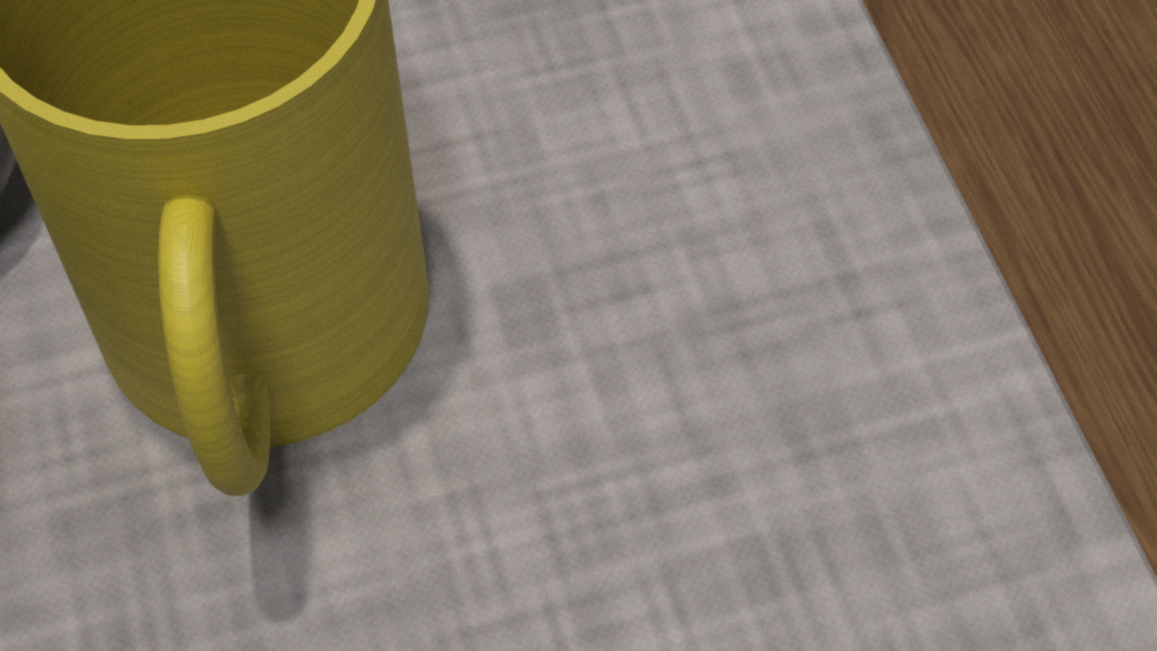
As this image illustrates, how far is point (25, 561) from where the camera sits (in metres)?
0.41

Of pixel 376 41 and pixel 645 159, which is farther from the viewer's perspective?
pixel 645 159

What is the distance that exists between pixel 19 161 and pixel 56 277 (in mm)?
93

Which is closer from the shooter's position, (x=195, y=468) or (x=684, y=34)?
(x=195, y=468)

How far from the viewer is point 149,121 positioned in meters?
0.43

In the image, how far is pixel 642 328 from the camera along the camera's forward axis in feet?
1.43

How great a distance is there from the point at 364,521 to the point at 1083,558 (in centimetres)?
15.9

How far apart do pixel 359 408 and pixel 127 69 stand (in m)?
0.09

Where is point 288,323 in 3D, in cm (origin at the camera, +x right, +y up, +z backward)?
(-6.0, 0.0, -38.1)

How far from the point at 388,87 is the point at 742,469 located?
12.2 cm

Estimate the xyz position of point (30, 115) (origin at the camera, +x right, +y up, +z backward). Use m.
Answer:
(-0.098, 0.037, -0.328)

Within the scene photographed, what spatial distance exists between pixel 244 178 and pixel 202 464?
0.185ft

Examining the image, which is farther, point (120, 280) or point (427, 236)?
point (427, 236)

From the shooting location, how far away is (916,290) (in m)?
0.44

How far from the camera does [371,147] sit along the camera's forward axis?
0.36 meters

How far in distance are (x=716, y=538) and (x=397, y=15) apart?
173 millimetres

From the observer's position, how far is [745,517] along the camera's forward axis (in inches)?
16.15

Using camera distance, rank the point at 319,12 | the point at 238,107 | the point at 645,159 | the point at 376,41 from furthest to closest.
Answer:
the point at 645,159 > the point at 238,107 > the point at 319,12 > the point at 376,41

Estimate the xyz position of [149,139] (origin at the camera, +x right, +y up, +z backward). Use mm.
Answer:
(-75, 33, -324)

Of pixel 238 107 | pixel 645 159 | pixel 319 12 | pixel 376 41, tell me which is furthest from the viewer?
pixel 645 159

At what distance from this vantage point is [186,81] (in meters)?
0.42

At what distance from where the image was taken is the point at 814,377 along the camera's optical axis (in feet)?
1.41

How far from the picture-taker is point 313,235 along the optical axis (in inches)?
14.28
